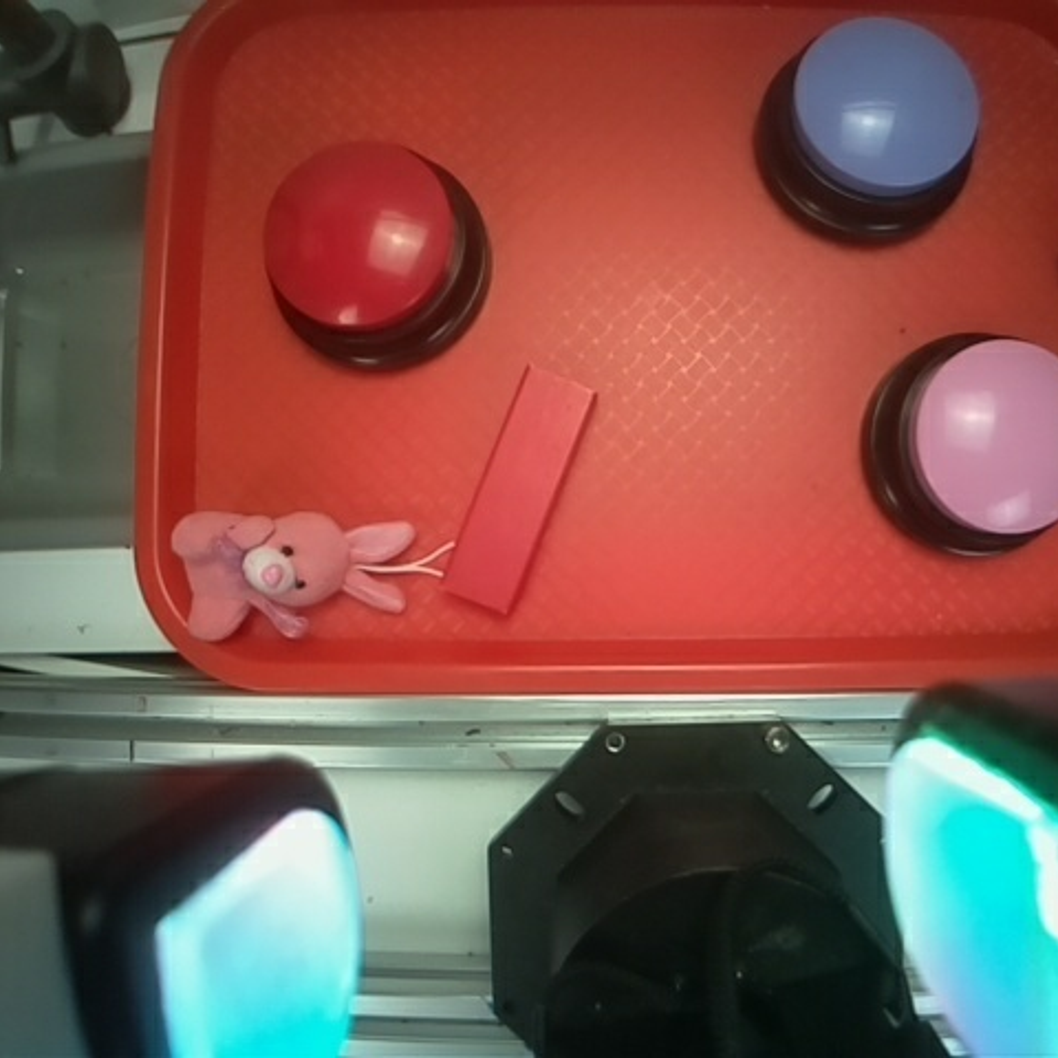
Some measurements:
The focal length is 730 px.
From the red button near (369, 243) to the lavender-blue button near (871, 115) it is 18.8cm.
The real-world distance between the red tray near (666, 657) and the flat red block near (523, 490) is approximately 8.3cm.
